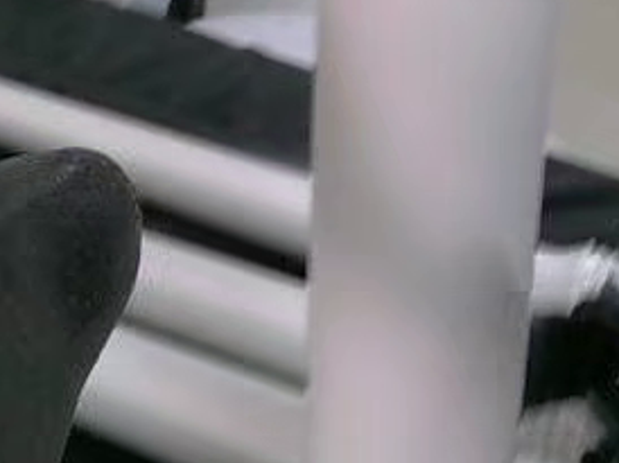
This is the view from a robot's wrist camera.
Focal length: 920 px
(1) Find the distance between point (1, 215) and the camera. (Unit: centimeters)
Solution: It's 7.9 centimeters away.
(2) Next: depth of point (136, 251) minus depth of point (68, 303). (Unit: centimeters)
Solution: 2.1 centimeters behind.
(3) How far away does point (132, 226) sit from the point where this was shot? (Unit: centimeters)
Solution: Close to 10.6 centimeters.
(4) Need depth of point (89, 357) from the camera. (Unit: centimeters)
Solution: 9.7 centimeters.
